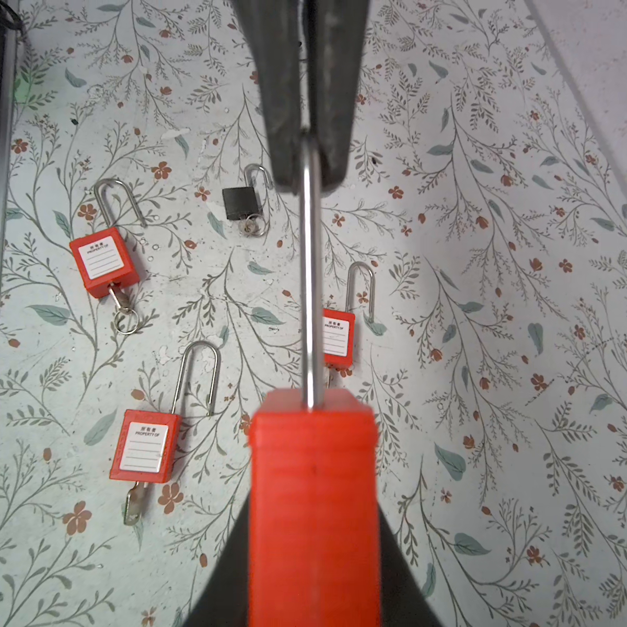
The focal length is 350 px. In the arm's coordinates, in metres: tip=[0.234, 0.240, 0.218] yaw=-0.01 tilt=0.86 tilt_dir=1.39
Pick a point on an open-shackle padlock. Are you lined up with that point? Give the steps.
Open-shackle padlock: pixel (151, 429)
Going straight down, the gripper lands at: (309, 503)
Gap right in the image ≈ -0.083 m
Gap up in the image ≈ 0.027 m
Image right, in the arm's axes = (cos(yaw), sin(yaw)) = (cos(-0.01), sin(-0.01)) = (1.000, -0.010)
Image up, in the arm's axes = (-sin(yaw), cos(yaw)) = (0.010, 1.000)
Move = gap right * image right + gap up * image up = -0.083 * (1.000, -0.010) + 0.027 * (0.010, 1.000) = (-0.083, 0.028) m
New position = tip + move = (0.234, 0.240) + (-0.083, 0.028) = (0.151, 0.268) m
Length of the move = sqrt((-0.083)^2 + 0.028^2) = 0.088 m
Lined up (within 0.02 m)? 0.088 >= 0.02, so no
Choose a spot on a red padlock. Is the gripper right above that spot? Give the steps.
Red padlock: pixel (102, 257)
Going straight down, the gripper lands at: (309, 503)
Gap right in the image ≈ -0.140 m
Gap up in the image ≈ 0.154 m
Image right, in the arm's axes = (cos(yaw), sin(yaw)) = (cos(-0.01), sin(-0.01)) = (1.000, -0.010)
Image up, in the arm's axes = (-sin(yaw), cos(yaw)) = (0.010, 1.000)
Move = gap right * image right + gap up * image up = -0.140 * (1.000, -0.010) + 0.154 * (0.010, 1.000) = (-0.138, 0.155) m
New position = tip + move = (0.234, 0.240) + (-0.138, 0.155) = (0.096, 0.395) m
Length of the move = sqrt((-0.138)^2 + 0.155^2) = 0.208 m
Lined up (within 0.02 m)? 0.208 >= 0.02, so no
